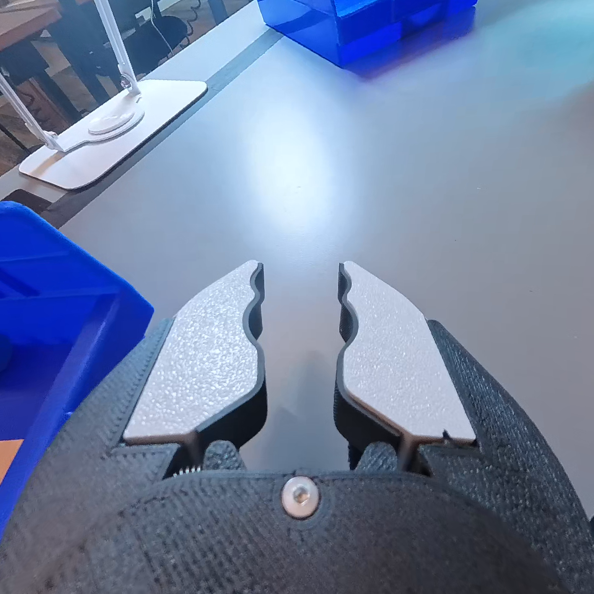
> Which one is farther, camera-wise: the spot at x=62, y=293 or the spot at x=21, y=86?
the spot at x=21, y=86
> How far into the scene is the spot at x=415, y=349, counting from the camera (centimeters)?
8.4 centimeters
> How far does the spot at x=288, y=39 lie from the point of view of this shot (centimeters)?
43.0 centimeters
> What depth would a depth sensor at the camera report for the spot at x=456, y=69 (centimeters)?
28.6 centimeters
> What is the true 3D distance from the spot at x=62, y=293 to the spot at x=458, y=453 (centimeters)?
18.9 centimeters
